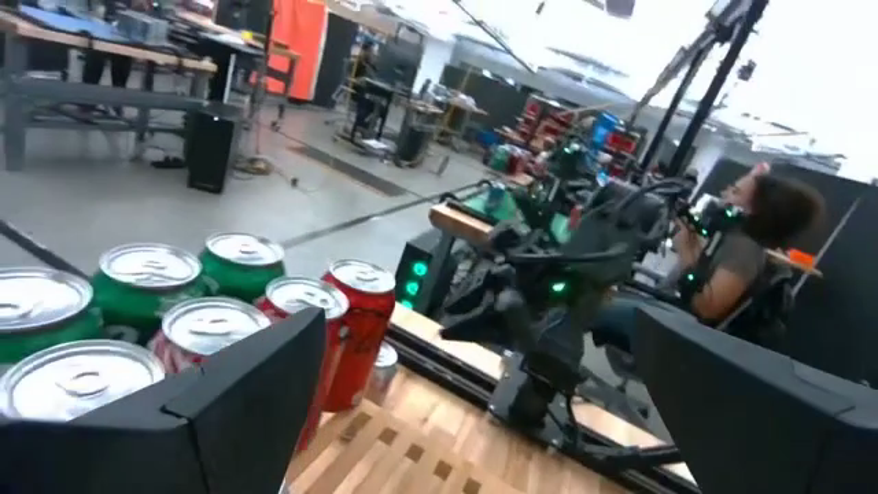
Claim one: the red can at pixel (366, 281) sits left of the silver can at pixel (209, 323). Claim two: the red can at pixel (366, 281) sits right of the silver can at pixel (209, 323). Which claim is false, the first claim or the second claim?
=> The first claim.
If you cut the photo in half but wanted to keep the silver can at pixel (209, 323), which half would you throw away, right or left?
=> Right.
